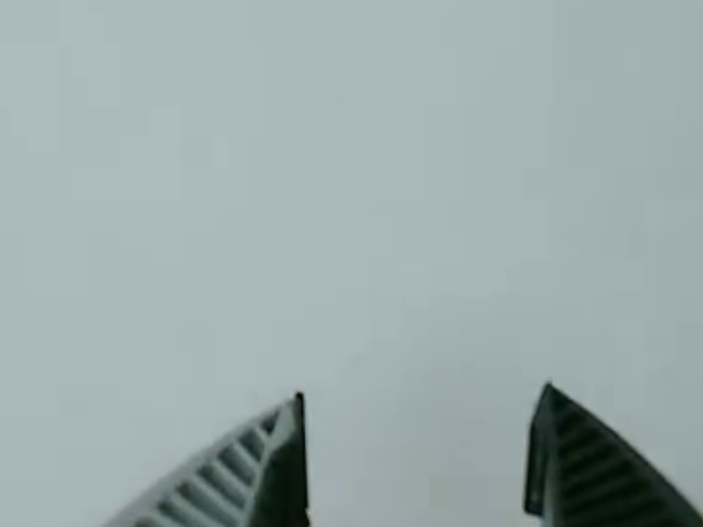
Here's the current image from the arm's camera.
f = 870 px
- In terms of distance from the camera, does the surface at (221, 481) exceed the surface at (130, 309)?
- No.
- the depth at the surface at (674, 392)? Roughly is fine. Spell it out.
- Forty-one centimetres.
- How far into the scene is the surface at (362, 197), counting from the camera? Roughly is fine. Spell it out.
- Thirty-five centimetres.
